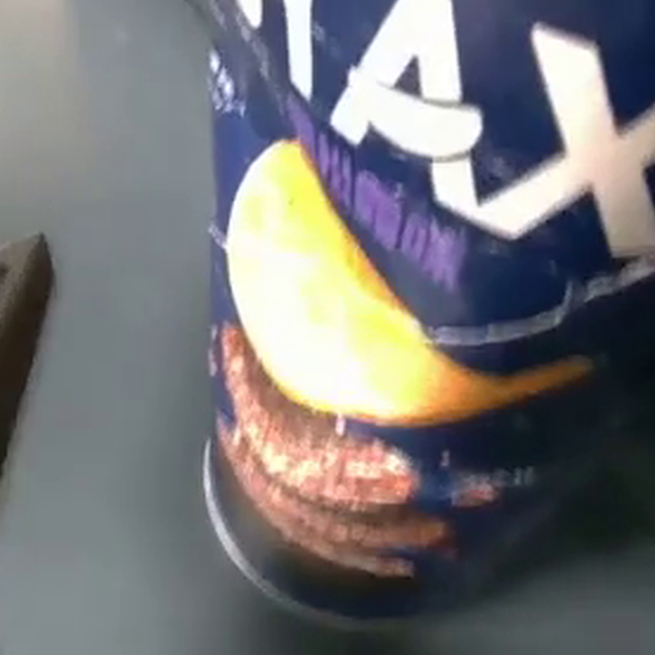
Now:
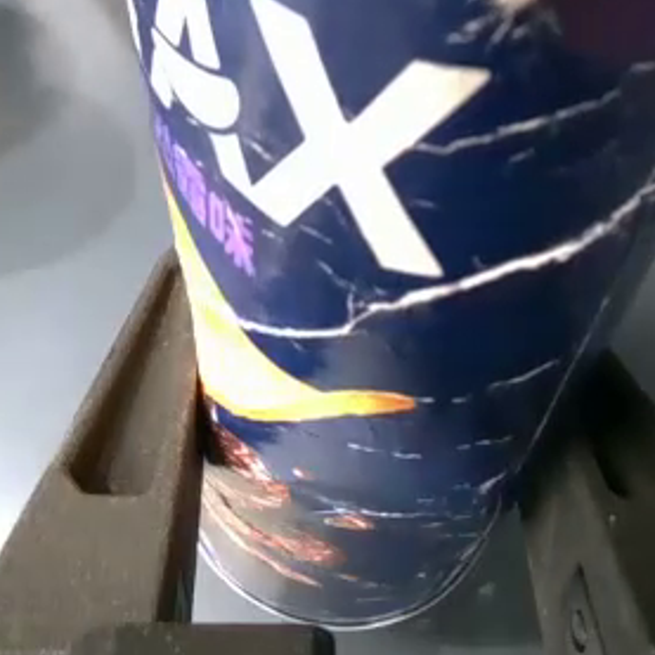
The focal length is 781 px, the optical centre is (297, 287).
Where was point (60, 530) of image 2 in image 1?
moved
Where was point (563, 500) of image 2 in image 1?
on the gripper
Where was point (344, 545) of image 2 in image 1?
on the gripper
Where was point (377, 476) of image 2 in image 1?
on the gripper
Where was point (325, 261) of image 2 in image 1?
on the gripper
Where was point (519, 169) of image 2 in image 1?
on the gripper
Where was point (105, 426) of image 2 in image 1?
on the gripper
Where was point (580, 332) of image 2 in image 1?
on the gripper
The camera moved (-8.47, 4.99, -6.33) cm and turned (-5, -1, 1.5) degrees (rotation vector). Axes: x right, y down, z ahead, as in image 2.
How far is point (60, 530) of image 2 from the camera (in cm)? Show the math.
Same point in image 1: it moved, so can't triangulate
Depth ≈ 7.5 cm
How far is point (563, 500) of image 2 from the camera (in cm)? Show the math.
Same point in image 1: it moves with the camera, so can't triangulate
Depth ≈ 8.9 cm
